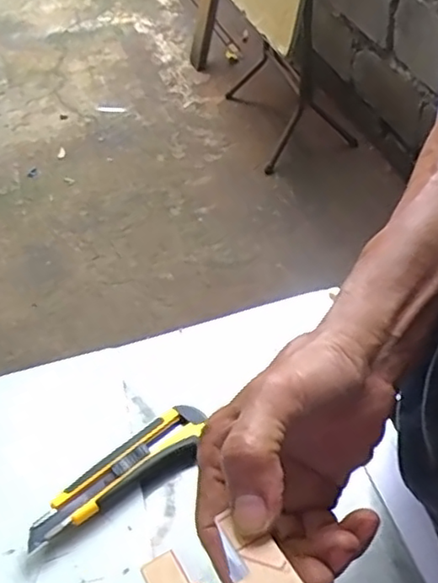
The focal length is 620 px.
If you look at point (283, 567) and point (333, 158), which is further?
point (333, 158)

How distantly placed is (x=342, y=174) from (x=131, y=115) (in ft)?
2.63

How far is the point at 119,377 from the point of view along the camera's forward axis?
22.16 inches

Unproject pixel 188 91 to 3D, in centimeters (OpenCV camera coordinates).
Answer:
(-11.7, -76.2, 233.1)

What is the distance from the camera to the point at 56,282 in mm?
1644

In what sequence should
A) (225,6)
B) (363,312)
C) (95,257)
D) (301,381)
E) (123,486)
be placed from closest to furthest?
(301,381), (363,312), (123,486), (95,257), (225,6)

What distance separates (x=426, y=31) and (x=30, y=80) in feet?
5.16

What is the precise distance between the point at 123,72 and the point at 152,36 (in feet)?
1.13

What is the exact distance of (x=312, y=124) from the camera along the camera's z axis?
1930 millimetres

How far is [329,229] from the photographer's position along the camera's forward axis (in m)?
1.72

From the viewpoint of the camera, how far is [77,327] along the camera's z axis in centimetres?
157.7

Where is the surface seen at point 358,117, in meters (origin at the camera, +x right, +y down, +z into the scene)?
(0.442, -0.553, 1.966)

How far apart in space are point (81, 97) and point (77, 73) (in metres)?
0.17

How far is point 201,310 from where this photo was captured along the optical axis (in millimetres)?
1628

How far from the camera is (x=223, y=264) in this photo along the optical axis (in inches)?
65.75

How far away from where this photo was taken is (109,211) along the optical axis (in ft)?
6.09

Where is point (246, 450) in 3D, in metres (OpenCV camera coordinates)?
(0.011, 0.064, 0.255)

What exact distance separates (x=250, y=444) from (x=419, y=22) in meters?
1.53

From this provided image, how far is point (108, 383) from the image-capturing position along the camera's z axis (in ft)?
1.84

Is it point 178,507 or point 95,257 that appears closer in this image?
point 178,507

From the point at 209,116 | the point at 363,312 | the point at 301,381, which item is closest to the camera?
the point at 301,381

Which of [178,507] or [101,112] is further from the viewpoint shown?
[101,112]

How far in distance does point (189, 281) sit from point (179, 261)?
82 millimetres
